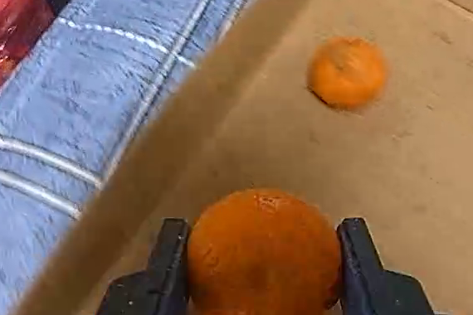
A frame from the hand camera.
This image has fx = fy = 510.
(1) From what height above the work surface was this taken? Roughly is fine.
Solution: About 18 cm.
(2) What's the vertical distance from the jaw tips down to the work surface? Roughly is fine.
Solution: About 6 cm.
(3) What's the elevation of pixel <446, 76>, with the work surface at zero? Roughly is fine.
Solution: About 0 cm.
